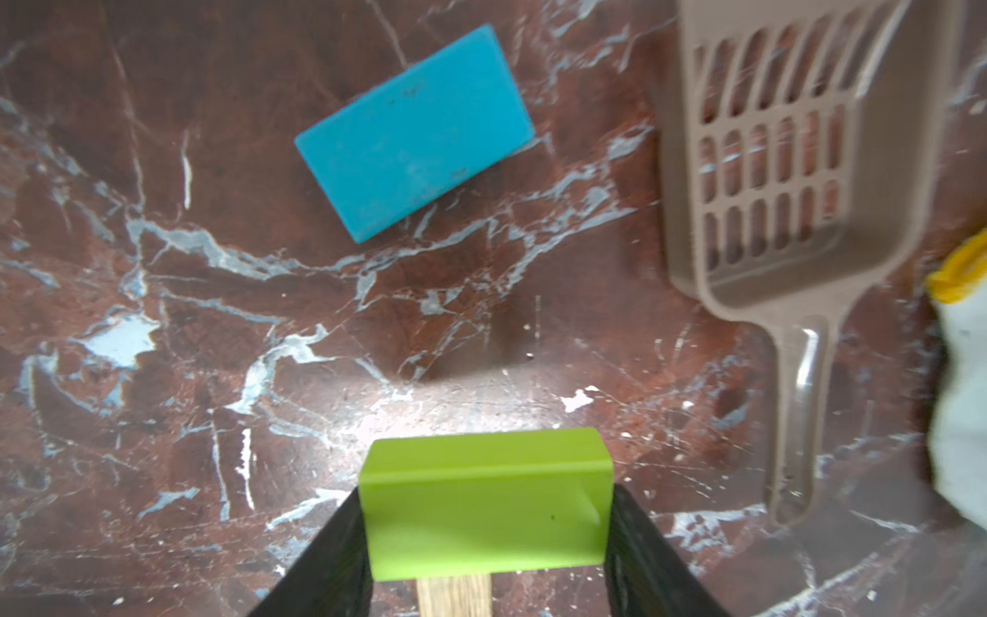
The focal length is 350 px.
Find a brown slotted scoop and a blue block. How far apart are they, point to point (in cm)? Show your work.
Brown slotted scoop: at (790, 159), depth ~ 13.0 cm
Blue block: at (413, 132), depth ~ 9.7 cm
Difference across the image ~ 13.5 cm
Depth difference = 13.0 - 9.7 = 3.3 cm
Straight-line distance = sqrt(difference across the image**2 + depth difference**2) = sqrt(13.5**2 + 3.3**2) = 13.9 cm
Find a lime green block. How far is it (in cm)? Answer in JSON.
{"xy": [483, 503], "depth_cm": 8.2}
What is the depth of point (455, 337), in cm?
12.7
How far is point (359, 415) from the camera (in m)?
0.129
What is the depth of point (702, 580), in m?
0.182
